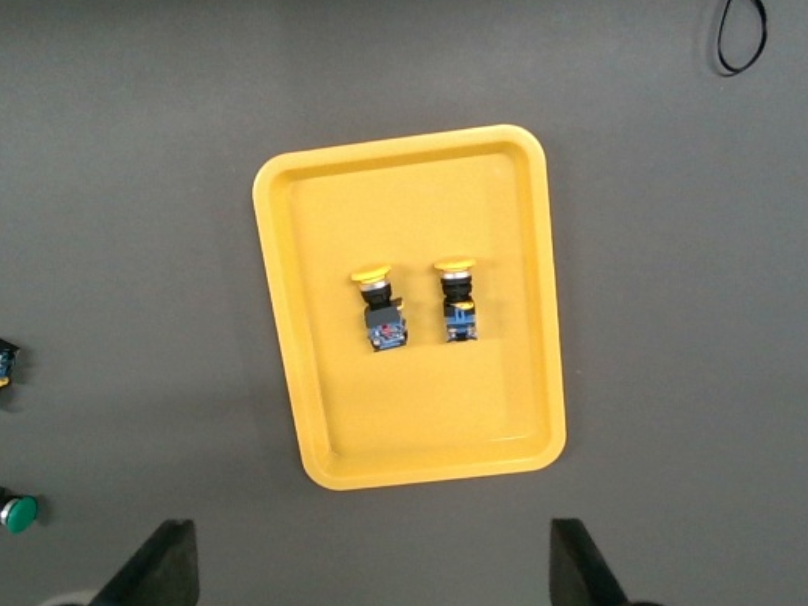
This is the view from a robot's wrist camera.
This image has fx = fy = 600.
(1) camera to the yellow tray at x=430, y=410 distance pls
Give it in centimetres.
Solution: About 62.2 cm.
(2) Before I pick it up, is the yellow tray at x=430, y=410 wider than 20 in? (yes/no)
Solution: No
